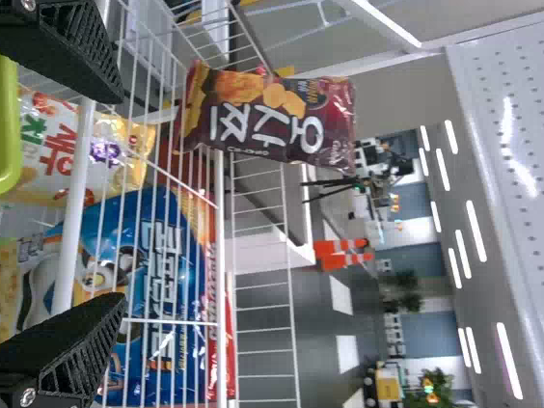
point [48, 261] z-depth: 46.9 cm
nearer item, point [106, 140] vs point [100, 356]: point [100, 356]
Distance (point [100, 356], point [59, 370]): 2.0 cm
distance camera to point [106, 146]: 57.5 cm
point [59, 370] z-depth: 9.6 cm
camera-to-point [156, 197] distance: 49.7 cm
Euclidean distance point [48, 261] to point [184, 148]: 21.8 cm
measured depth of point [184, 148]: 48.2 cm
